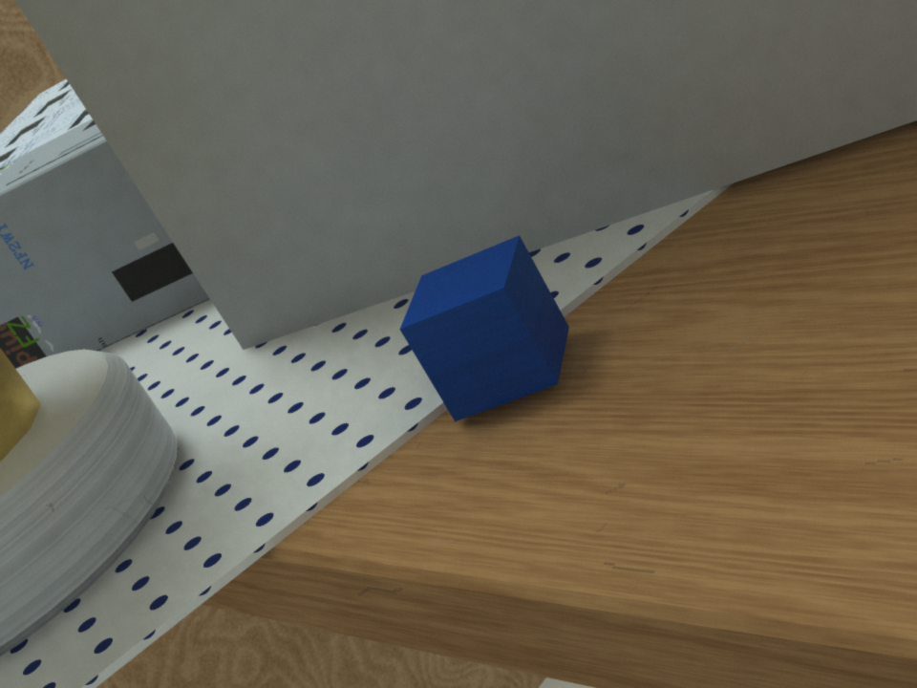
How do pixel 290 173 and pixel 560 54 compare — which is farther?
pixel 290 173

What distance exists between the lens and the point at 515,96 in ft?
1.319

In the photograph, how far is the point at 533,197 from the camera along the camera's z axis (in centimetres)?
41.8

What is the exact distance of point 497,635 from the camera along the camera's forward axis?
30.2cm

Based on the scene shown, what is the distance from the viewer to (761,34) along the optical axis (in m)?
0.372

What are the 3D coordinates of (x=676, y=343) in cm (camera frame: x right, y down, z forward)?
(5.2, 0.0, 33.9)

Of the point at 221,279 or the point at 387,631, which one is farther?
the point at 221,279

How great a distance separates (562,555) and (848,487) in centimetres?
5.9

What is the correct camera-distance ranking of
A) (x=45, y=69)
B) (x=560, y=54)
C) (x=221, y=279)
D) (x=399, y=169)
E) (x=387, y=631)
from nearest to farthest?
(x=387, y=631)
(x=560, y=54)
(x=399, y=169)
(x=221, y=279)
(x=45, y=69)

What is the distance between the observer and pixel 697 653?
0.256 m

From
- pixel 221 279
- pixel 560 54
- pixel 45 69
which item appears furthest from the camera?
pixel 45 69

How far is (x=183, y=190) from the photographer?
45.3cm

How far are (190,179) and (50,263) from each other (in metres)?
0.126

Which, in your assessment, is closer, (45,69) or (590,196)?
(590,196)

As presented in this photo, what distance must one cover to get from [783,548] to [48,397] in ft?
0.801

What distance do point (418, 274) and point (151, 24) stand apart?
109 mm

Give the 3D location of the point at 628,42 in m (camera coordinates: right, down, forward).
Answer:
(0.045, -0.081, 0.384)

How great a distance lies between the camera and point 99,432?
38.6 cm

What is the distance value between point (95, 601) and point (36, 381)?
0.311 ft

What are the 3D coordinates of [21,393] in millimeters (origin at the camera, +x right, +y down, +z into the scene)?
(-125, 14, 408)

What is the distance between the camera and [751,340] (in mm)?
322

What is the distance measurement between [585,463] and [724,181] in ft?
0.395

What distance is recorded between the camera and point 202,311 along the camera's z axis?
0.544m
